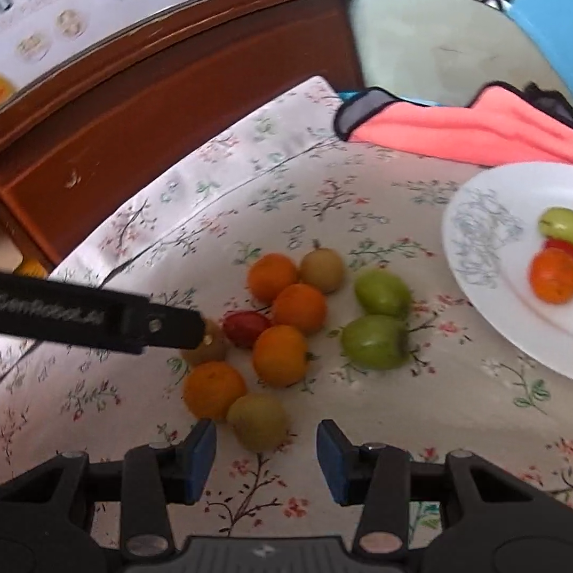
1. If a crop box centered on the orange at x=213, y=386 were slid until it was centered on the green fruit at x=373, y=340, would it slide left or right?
Right
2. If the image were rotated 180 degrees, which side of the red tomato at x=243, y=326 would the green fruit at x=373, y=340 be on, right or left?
Left
